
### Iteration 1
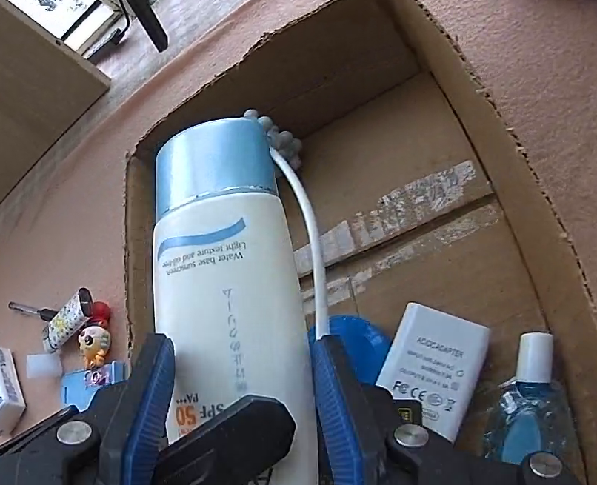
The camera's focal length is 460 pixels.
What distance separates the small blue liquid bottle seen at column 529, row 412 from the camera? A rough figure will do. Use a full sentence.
The distance between the camera and the small blue liquid bottle seen at column 529, row 412 comes out to 5 inches.
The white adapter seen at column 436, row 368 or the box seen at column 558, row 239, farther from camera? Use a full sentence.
Between the box seen at column 558, row 239 and the white adapter seen at column 436, row 368, the one that lies farther from the camera is the white adapter.

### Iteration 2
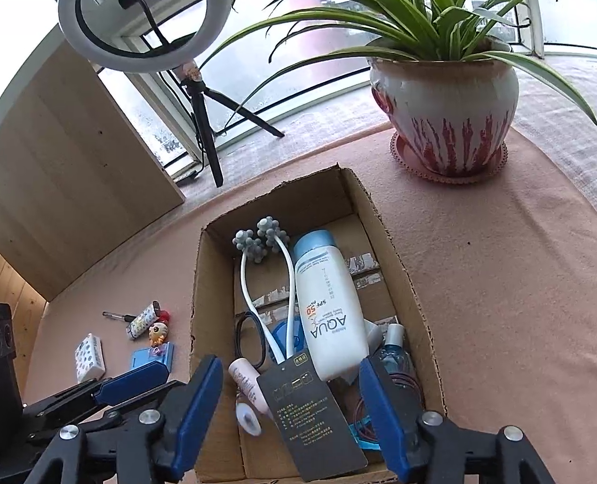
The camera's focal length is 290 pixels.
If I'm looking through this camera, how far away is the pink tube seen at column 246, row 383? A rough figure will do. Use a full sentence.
The pink tube seen at column 246, row 383 is at a depth of 8 inches.
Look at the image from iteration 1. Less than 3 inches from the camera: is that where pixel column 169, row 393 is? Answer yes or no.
No.
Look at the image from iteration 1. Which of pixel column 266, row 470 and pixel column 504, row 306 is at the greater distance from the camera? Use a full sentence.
As for pixel column 266, row 470 and pixel column 504, row 306, the farther away is pixel column 504, row 306.
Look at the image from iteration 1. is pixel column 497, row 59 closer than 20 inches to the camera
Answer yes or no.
Yes.
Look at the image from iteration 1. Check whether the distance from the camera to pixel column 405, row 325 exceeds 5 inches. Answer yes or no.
Yes.
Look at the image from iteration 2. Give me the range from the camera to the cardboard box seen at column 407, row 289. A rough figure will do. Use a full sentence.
The distance between the lens and the cardboard box seen at column 407, row 289 is 7 inches.
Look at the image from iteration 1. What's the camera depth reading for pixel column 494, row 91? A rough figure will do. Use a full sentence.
In camera coordinates, pixel column 494, row 91 has a depth of 8 inches.
